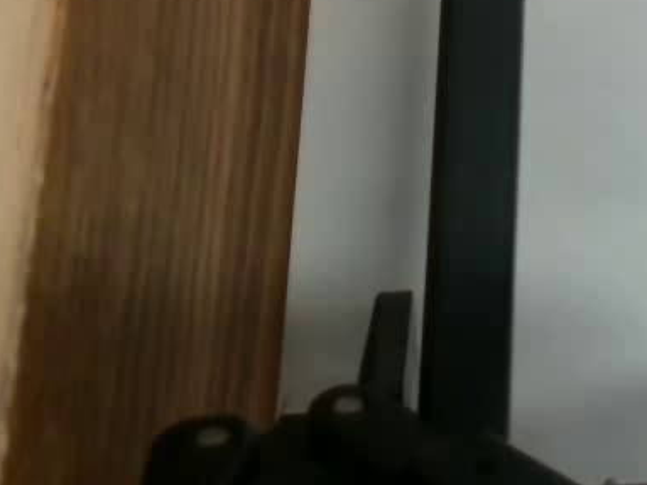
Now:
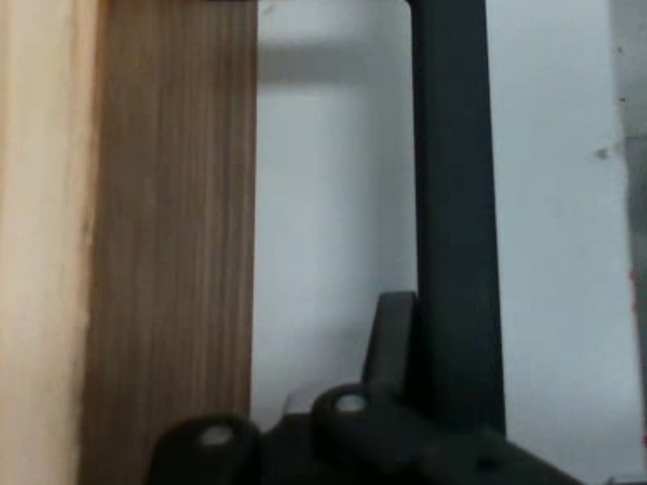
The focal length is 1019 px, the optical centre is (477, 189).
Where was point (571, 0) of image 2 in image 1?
out of view
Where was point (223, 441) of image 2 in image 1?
on the gripper
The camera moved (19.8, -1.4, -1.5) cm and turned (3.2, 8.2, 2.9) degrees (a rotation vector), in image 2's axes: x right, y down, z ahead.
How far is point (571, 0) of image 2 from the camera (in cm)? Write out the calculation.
In image 1: out of view, so can't triangulate
Estimated depth ≈ 27.3 cm
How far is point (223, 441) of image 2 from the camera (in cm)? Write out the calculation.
In image 1: it moves with the camera, so can't triangulate
Estimated depth ≈ 12.5 cm
